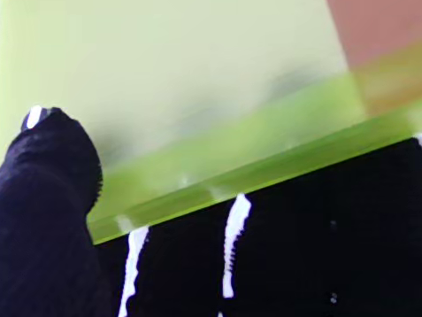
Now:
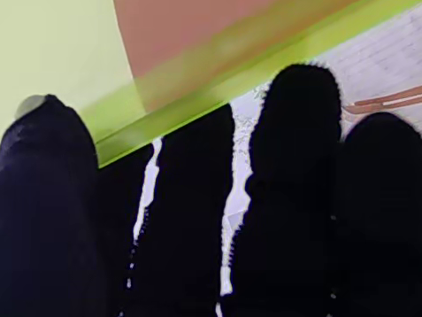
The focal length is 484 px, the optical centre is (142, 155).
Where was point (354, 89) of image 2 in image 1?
out of view
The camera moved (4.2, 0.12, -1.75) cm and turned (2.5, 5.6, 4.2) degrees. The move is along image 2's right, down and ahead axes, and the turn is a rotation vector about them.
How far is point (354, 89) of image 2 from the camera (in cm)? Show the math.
Same point in image 1: out of view, so can't triangulate
Estimated depth ≈ 67.4 cm
